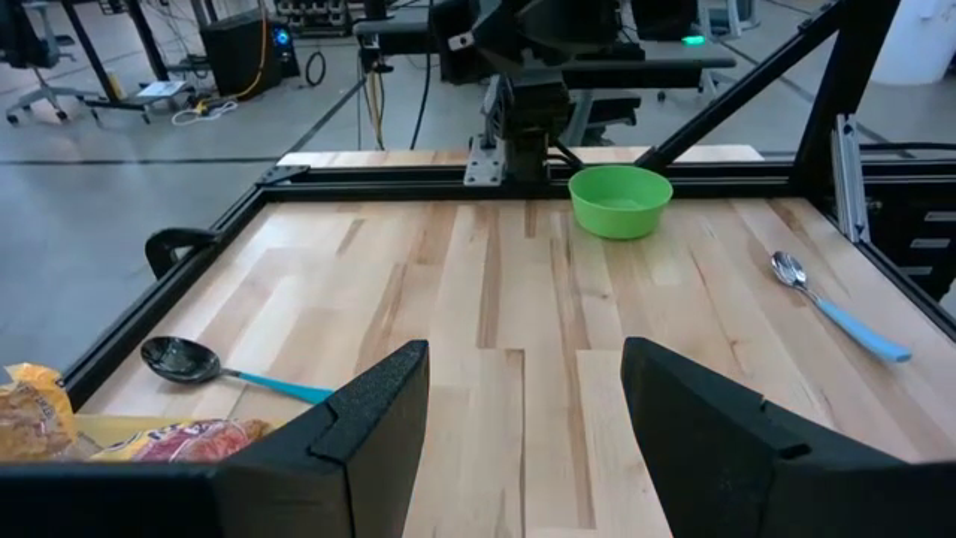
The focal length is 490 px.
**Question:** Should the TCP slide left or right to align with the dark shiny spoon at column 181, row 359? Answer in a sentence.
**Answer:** It's left for the dark shiny spoon at column 181, row 359.

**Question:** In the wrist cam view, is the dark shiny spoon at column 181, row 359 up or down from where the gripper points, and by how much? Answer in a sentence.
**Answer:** The dark shiny spoon at column 181, row 359 is 15.0 cm down.

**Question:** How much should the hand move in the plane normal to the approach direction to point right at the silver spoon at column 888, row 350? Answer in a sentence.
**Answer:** Go 31.4 cm to the right and 13.3 cm down.

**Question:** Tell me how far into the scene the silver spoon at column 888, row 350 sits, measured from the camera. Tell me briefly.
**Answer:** 38.3 cm from the camera.

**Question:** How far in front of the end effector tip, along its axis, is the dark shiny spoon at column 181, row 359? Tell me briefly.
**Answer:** Still 25.8 cm.

